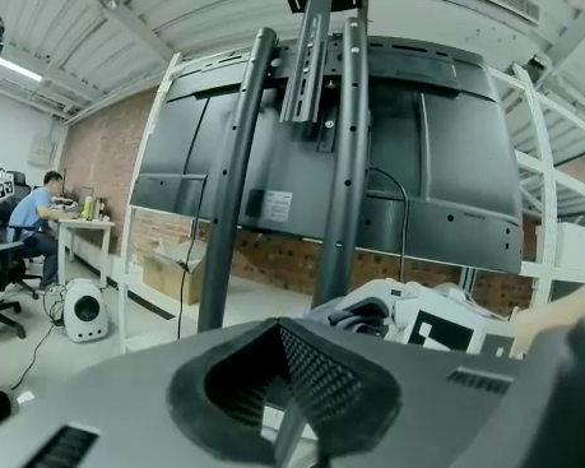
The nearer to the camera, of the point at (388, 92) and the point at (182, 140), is the point at (388, 92).
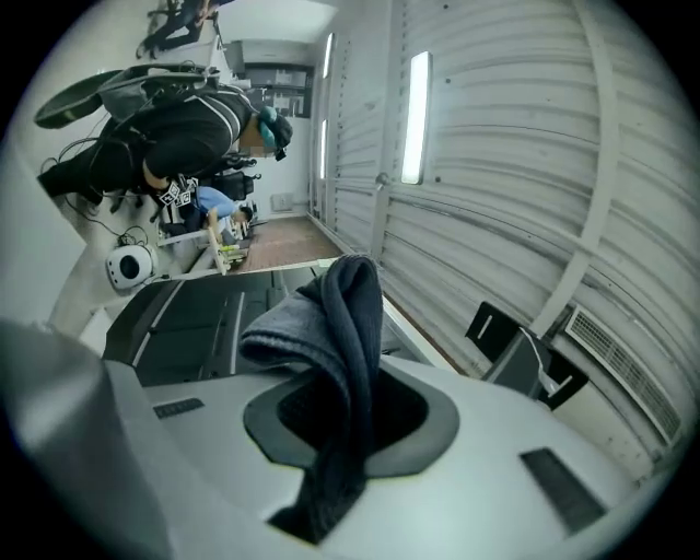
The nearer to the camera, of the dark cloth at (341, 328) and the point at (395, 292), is the dark cloth at (341, 328).
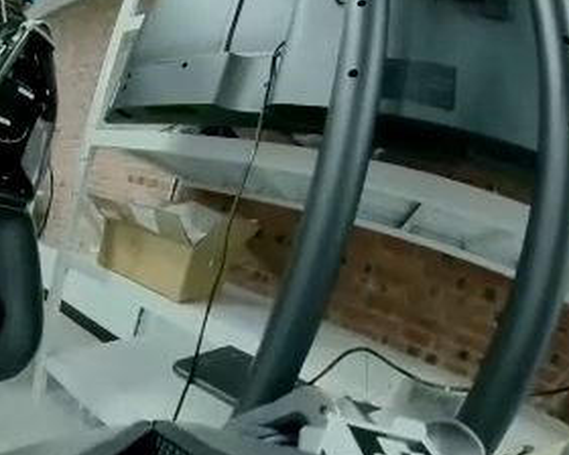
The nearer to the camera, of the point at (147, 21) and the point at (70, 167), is the point at (147, 21).
